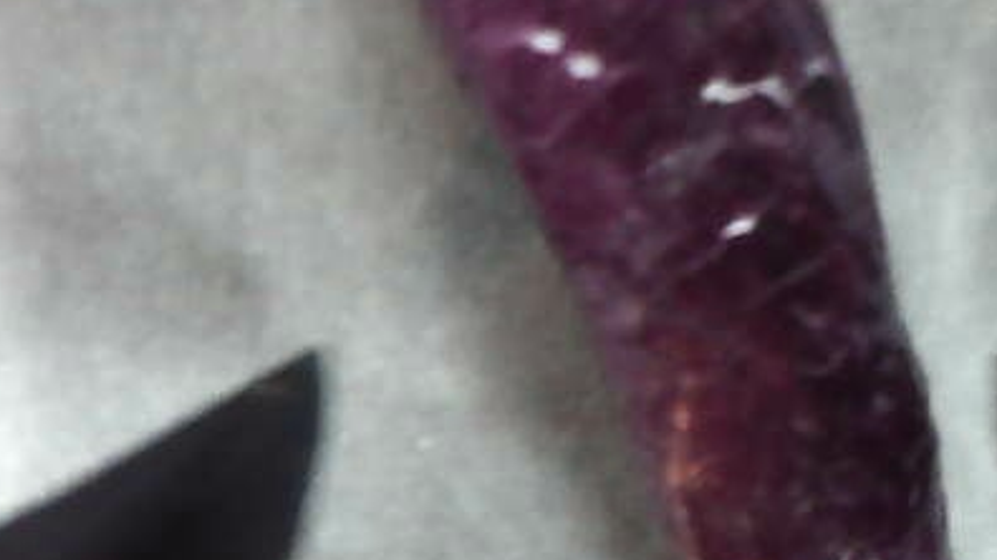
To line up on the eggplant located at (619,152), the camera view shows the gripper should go up.
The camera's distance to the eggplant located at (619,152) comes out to eleven centimetres.
